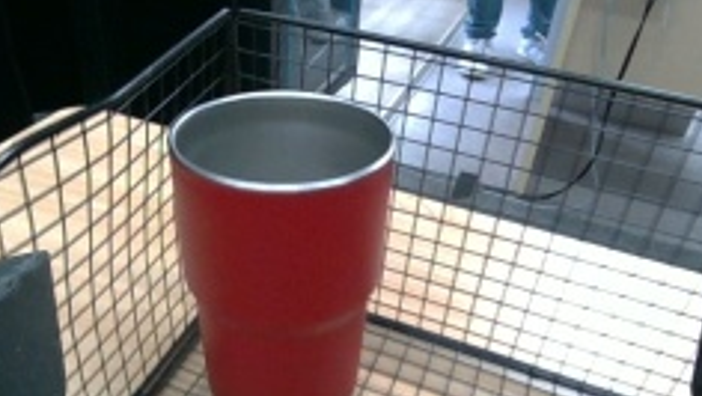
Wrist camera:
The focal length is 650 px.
How far does the camera sit from point [60, 159]?
1) 0.121 m
2) 0.483 m
3) 0.966 m
4) 0.242 m
Answer: 2) 0.483 m
I'd like to know the distance between point [462, 364] and the tumbler located at [284, 263].
1) 0.639 m
2) 0.157 m
3) 0.316 m
4) 1.292 m
Answer: 2) 0.157 m
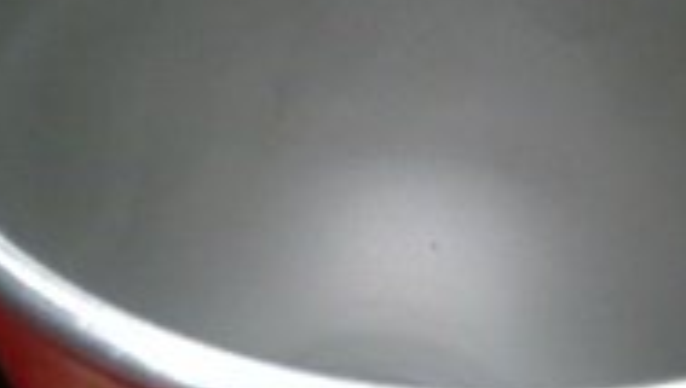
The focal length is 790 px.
How far does the camera sit from point [495, 208]?
1) 0.122 m
2) 0.227 m
Answer: 1) 0.122 m
I'd like to know the distance between point [480, 45] and point [676, 110].
1) 0.056 m
2) 0.007 m
3) 0.028 m
4) 0.014 m
Answer: 3) 0.028 m
